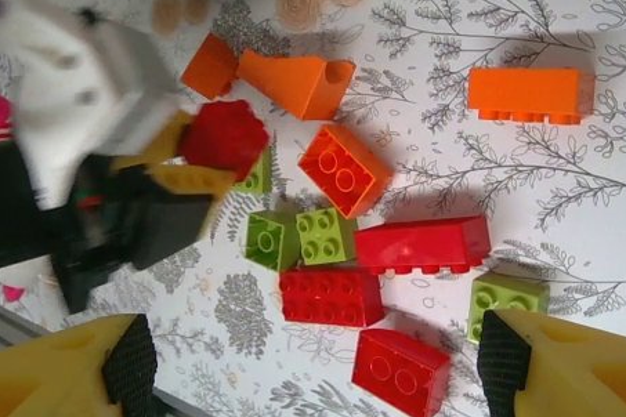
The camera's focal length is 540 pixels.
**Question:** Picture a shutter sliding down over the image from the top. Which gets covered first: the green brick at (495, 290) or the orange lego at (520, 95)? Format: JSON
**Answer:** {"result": "the orange lego"}

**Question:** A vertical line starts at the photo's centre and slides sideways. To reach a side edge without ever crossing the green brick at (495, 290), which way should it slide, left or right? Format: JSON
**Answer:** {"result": "left"}

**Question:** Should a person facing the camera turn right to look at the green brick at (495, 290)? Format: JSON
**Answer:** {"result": "no"}

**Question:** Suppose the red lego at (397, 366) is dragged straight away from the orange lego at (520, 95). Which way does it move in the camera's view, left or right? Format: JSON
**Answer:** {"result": "left"}

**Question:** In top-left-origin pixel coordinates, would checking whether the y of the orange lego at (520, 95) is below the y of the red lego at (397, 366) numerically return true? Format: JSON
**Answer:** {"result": "yes"}

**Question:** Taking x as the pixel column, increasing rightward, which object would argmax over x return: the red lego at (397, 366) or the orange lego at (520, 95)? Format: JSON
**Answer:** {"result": "the orange lego"}

